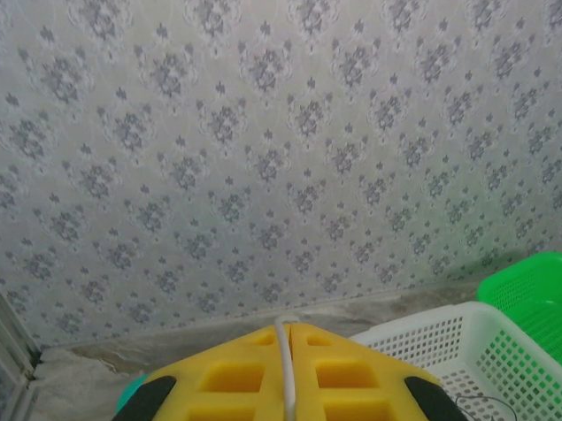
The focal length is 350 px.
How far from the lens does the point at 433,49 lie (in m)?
0.46

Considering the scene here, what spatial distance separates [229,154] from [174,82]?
0.373 ft

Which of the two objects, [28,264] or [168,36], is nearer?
[168,36]

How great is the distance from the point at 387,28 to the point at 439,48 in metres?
0.08

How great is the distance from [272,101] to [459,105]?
28.3 cm

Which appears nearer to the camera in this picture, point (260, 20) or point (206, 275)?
point (260, 20)

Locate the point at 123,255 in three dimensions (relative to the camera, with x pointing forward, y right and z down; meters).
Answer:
(0.530, -0.240, 0.068)

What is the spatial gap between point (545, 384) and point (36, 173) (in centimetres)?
70.6

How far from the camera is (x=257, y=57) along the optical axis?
0.42m

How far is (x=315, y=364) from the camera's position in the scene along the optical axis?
69 mm

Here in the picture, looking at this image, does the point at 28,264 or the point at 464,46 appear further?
the point at 28,264

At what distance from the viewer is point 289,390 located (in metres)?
0.06

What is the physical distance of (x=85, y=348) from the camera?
589 millimetres

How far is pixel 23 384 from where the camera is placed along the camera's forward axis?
0.56 metres

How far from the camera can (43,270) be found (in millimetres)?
516

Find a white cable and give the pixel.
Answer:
[288,378]

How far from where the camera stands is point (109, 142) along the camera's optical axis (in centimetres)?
43.6

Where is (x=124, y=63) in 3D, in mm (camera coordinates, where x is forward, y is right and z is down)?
(393, -177, -167)
